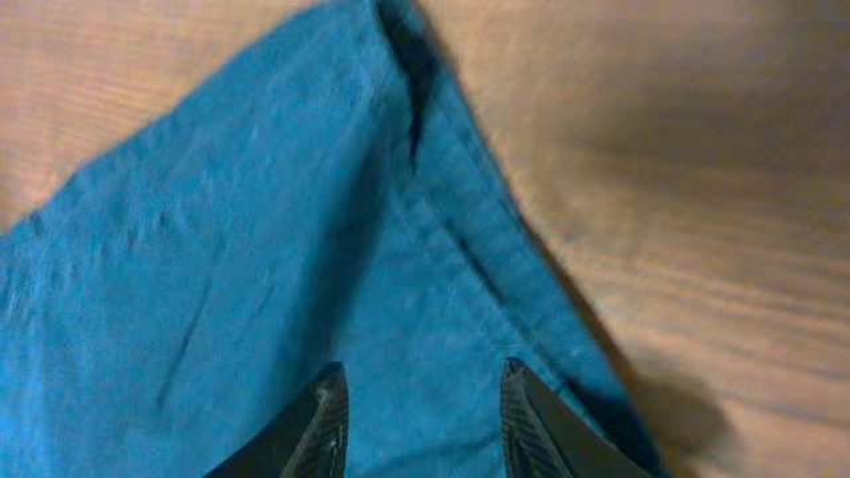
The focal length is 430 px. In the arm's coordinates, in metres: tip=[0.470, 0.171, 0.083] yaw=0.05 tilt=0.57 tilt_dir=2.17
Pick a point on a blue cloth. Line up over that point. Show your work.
Blue cloth: at (284, 238)
Where the gripper would land: (489, 331)
Gap right in the picture ≈ -0.100 m
Gap up in the picture ≈ 0.039 m
Picture right, in the arm's axes = (cos(yaw), sin(yaw)) = (cos(0.05), sin(0.05)) = (0.999, 0.050)
Picture up, in the arm's axes = (-sin(yaw), cos(yaw)) = (-0.050, 0.999)
Move = gap right * picture right + gap up * picture up = -0.100 * (0.999, 0.050) + 0.039 * (-0.050, 0.999) = (-0.102, 0.034) m
Goal = tip + move = (0.470, 0.171) + (-0.102, 0.034) = (0.368, 0.205) m
Length of the move = sqrt((-0.102)^2 + 0.034^2) = 0.108 m
Lined up before the move (within 0.02 m)? 0.108 >= 0.02, so no
